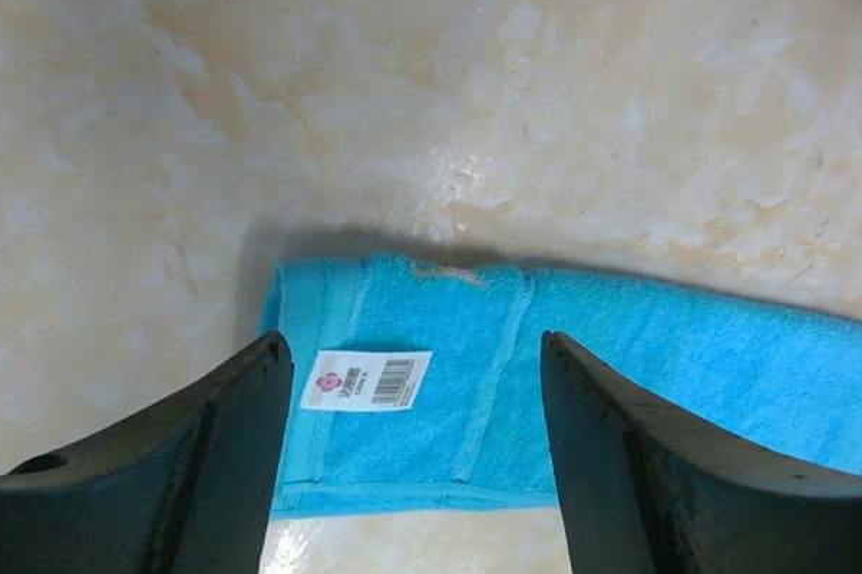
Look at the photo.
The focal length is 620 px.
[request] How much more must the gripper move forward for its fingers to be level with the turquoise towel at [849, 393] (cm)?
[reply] 9.3 centimeters
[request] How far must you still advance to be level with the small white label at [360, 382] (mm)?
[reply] 40 millimeters
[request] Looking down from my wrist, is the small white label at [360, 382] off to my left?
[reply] Yes
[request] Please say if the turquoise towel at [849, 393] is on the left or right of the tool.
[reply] Right
